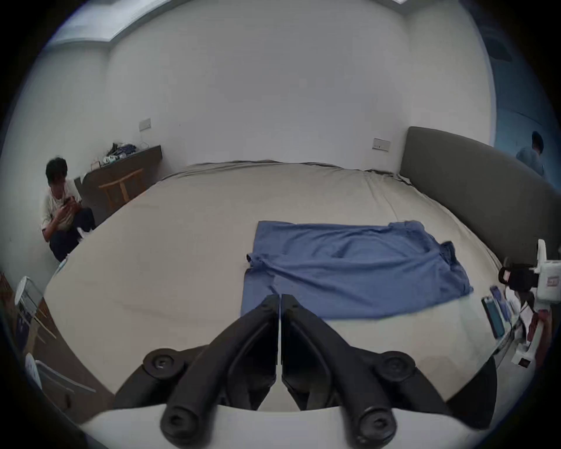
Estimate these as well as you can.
Input: If I drew a straight line from the surface at x=167, y=139 to the surface at x=303, y=116, how long would it be? Roughly is fine. Tell me briefly.
Output: A string stretched from the surface at x=167, y=139 to the surface at x=303, y=116 would measure 1236 mm.
Input: If I drew a straight line from the surface at x=351, y=199 to the surface at x=181, y=97, how long would it be? Roughly is fine. Tell me briefly.
Output: A string stretched from the surface at x=351, y=199 to the surface at x=181, y=97 would measure 1561 mm.
Input: If I drew a straight line from the surface at x=228, y=227 to the surface at x=375, y=342, how long would it be? Roughly is fine. Tell me briefly.
Output: A string stretched from the surface at x=228, y=227 to the surface at x=375, y=342 would measure 495 mm.
Input: distance camera the surface at x=228, y=227
Roughly is fine. Tell me briefly.
Output: The range from the camera to the surface at x=228, y=227 is 517 mm.
